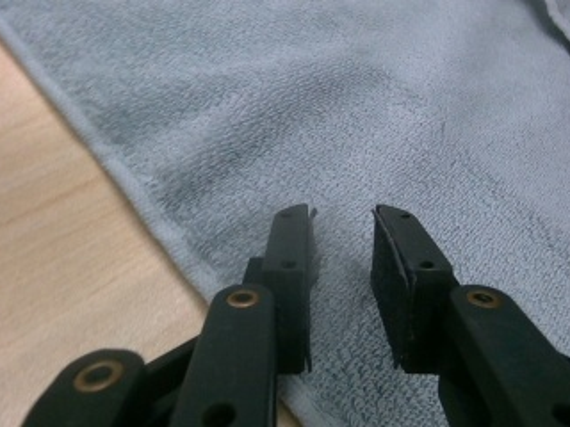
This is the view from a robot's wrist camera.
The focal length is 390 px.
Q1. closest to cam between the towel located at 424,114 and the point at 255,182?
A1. the point at 255,182

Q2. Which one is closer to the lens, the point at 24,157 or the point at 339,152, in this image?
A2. the point at 24,157

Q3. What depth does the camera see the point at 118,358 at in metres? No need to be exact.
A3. around 0.06 metres

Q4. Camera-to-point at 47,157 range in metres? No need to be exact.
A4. around 0.11 metres

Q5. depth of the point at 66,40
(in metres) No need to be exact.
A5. around 0.12 metres

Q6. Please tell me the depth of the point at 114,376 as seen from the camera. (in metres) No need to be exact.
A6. around 0.06 metres

